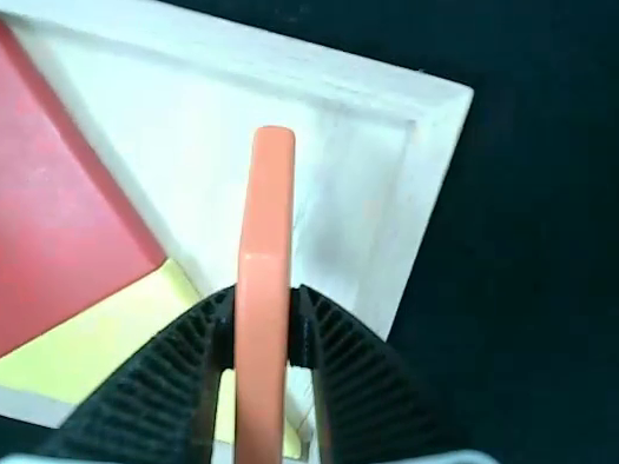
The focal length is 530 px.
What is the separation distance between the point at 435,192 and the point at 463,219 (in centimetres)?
1.1

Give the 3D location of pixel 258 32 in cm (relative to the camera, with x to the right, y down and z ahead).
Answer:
(-1.2, -4.7, 12.6)

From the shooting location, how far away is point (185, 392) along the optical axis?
0.303 feet

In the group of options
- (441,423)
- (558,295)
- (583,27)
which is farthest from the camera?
(558,295)

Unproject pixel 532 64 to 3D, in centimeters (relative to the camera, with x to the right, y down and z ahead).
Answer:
(5.3, -4.0, 12.9)

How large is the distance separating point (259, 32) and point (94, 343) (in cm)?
9.7

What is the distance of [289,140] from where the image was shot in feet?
0.394

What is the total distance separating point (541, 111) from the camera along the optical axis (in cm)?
13.2

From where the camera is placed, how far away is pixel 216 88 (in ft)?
0.434

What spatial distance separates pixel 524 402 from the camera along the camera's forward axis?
159mm

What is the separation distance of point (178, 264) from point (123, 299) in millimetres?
18

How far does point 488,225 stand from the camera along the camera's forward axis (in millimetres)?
142

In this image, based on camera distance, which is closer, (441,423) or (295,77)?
(441,423)

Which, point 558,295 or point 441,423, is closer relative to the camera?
point 441,423

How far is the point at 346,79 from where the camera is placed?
12.9 centimetres

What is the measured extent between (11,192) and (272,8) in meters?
0.082

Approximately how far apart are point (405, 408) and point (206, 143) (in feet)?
0.268

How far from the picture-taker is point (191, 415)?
0.288ft

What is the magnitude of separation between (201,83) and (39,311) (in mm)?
78

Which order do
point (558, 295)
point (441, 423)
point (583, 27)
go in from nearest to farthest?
point (441, 423) < point (583, 27) < point (558, 295)

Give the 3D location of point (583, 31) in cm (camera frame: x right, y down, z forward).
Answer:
(6.4, -4.7, 12.6)

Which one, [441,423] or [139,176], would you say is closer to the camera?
[441,423]

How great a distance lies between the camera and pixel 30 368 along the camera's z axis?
0.511 feet
